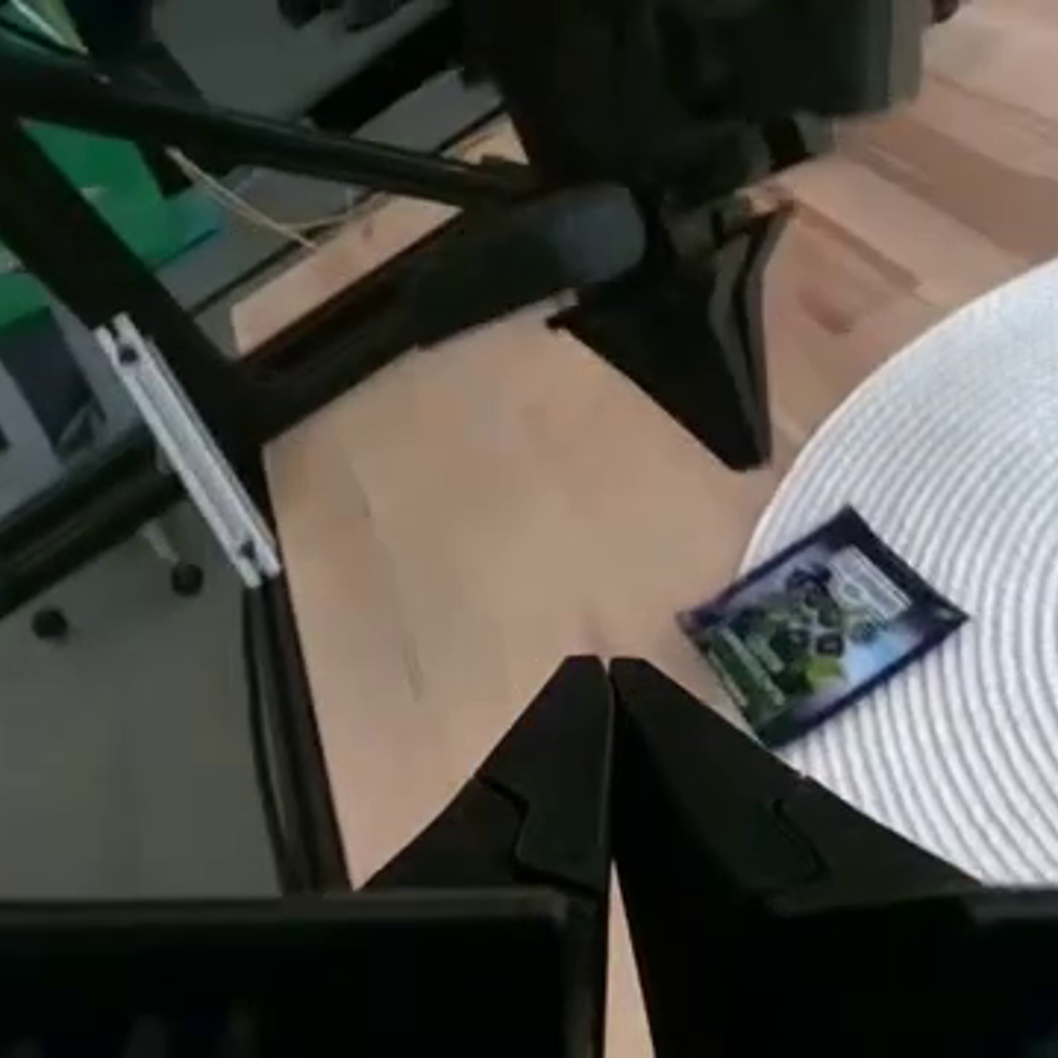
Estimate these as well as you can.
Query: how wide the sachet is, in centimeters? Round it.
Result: 7cm.
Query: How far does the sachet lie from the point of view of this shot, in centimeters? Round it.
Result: 32cm.
